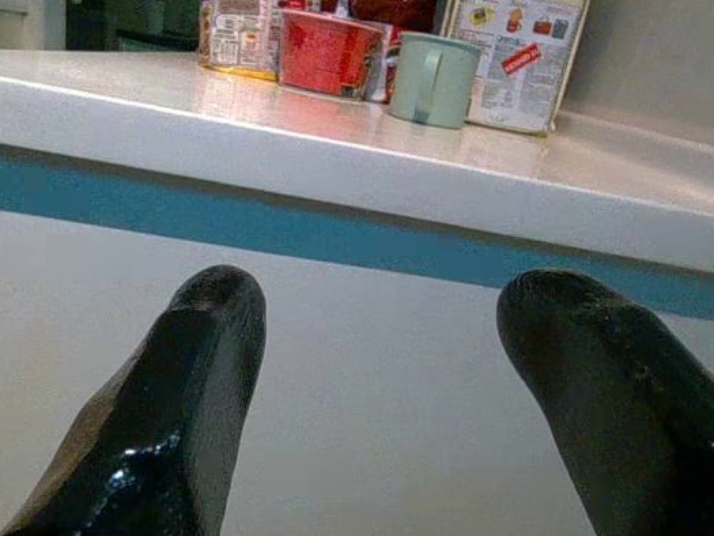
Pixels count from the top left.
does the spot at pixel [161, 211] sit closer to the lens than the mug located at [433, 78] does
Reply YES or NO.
YES.
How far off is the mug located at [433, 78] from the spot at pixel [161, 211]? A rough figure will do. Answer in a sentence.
The segment joining the spot at pixel [161, 211] and the mug located at [433, 78] has a length of 0.31 meters.
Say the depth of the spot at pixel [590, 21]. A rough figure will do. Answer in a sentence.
Relative to the camera, the spot at pixel [590, 21] sits at a depth of 0.66 meters.
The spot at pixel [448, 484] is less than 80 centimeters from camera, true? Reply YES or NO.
YES.
